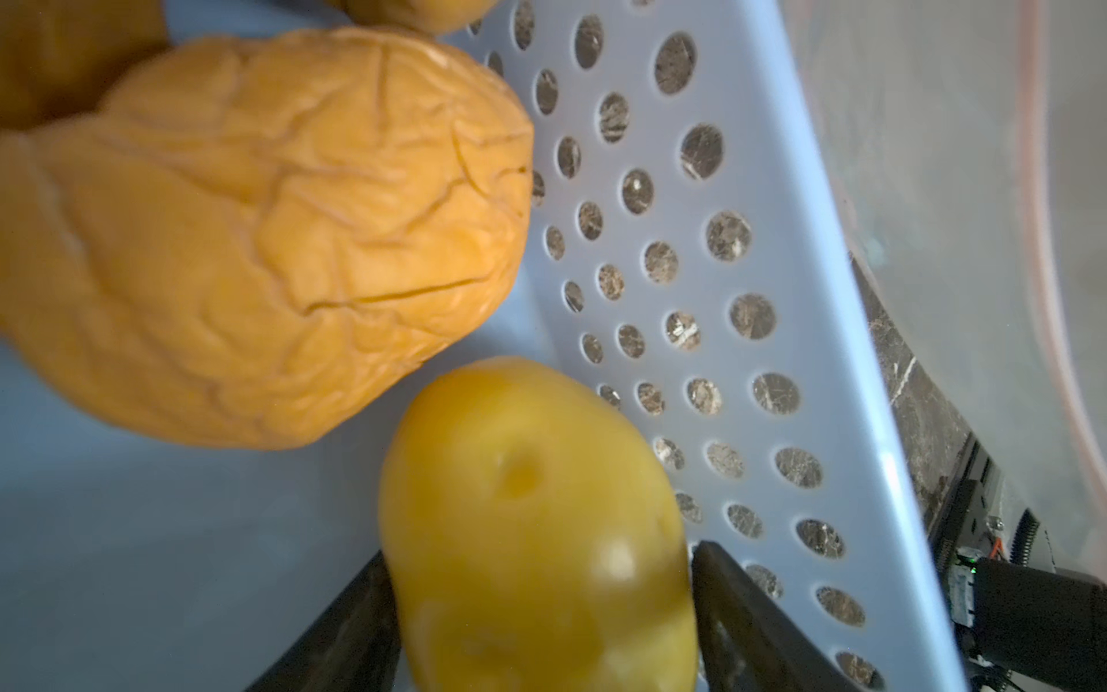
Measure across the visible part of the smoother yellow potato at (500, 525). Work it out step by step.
Actual size ≈ 6.0 cm
Edge pixels: (380, 525), (681, 525)
Apparent size = 681 − 380 = 301 px
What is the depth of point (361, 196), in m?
0.052
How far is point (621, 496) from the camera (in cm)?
7.3
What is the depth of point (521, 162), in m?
0.071
